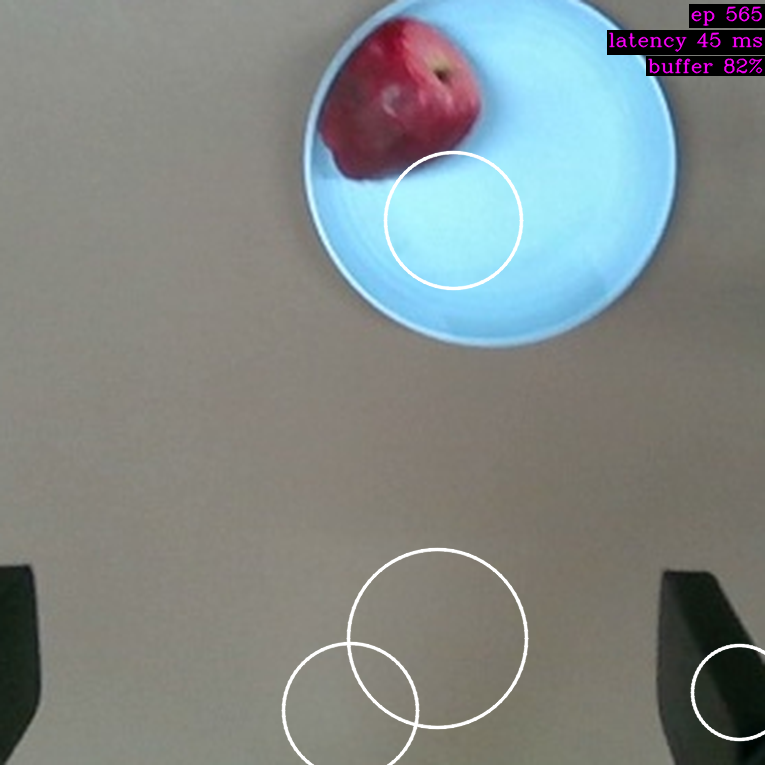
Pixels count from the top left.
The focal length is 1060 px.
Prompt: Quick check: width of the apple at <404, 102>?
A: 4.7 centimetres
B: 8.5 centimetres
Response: B

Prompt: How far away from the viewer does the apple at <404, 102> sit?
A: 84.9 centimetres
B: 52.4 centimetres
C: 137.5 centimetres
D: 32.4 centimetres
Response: B

